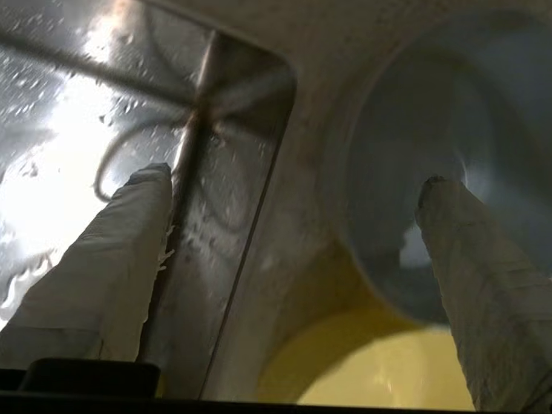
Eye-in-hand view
The camera sees the surface at (87, 78) at a depth of 33.6cm.
distance from the surface at (105, 109) to the surface at (94, 153) is roughly 4.1cm
Taking depth into account, the surface at (87, 78) and the surface at (43, 117) are 5.1cm apart.
distance from the surface at (23, 160) to the surface at (62, 227) is roughly 6.8cm
In this image, the depth of the surface at (105, 109) is roughly 34.5cm.
